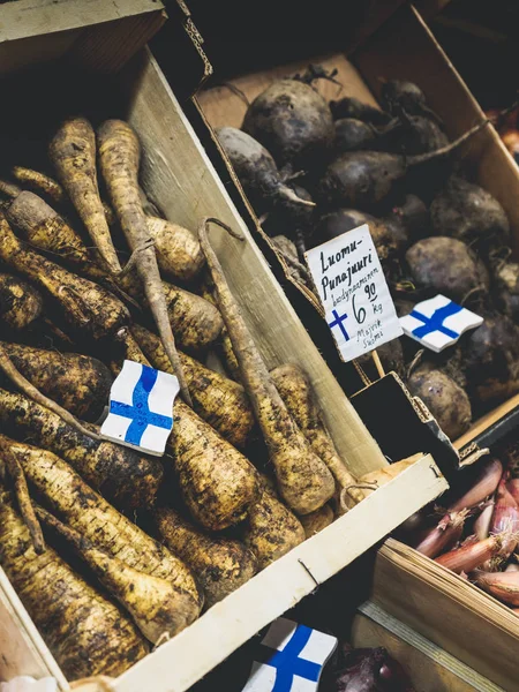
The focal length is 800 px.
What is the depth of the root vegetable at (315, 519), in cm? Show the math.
Edges: (303, 528), (334, 512)
True size across the line of sight: about 2.7 cm
Apparent size = sqrt((334 - 303)^2 + (528 - 512)^2) = 35 px
Distance = focal length * true size / apparent size = 800 * 2.7 / 35 = 61.7 cm
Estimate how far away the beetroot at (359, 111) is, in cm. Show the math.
Edges: (330, 109), (390, 117)
True size across the line of sight: about 7.1 cm
Apparent size = sqrt((390 - 330)^2 + (117 - 109)^2) = 61 px
Distance = focal length * true size / apparent size = 800 * 7.1 / 61 = 93.1 cm
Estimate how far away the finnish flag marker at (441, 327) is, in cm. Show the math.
Edges: (399, 319), (483, 320)
True size across the line of sight: about 8.2 cm
Apparent size = sqrt((483 - 399)^2 + (320 - 319)^2) = 84 px
Distance = focal length * true size / apparent size = 800 * 8.2 / 84 = 78.1 cm
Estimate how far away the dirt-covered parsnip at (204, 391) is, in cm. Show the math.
Edges: (131, 326), (253, 436)
True size across the line of sight: about 12.4 cm
Apparent size = sqrt((253 - 131)^2 + (436 - 326)^2) = 164 px
Distance = focal length * true size / apparent size = 800 * 12.4 / 164 = 60.5 cm
